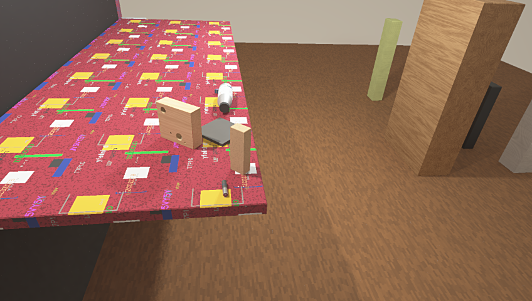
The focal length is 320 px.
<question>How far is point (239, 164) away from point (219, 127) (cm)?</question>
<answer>~20.7cm.</answer>
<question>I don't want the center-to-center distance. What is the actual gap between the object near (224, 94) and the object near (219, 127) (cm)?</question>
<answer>~3.1cm.</answer>
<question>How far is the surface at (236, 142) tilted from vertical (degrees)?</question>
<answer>~0°.</answer>
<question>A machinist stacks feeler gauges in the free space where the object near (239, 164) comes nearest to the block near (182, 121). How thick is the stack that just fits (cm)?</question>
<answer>~12.4cm.</answer>
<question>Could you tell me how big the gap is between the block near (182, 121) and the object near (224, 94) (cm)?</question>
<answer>~15.5cm.</answer>
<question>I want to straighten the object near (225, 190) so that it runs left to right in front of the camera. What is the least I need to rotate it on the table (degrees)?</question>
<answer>~80°.</answer>
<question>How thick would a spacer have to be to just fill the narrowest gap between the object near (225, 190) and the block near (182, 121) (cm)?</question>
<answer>~15.5cm.</answer>
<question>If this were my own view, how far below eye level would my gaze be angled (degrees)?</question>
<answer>~33°.</answer>
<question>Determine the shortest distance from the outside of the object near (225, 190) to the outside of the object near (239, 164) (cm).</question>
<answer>~4.5cm.</answer>
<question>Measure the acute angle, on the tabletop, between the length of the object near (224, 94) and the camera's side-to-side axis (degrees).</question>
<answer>~86°.</answer>
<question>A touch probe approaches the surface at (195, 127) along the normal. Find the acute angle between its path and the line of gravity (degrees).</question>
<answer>~90°.</answer>
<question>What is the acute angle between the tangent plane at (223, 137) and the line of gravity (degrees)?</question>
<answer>~90°.</answer>
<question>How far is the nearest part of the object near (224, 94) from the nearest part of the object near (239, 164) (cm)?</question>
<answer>~25.6cm.</answer>
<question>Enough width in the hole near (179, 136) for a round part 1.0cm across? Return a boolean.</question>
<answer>True</answer>
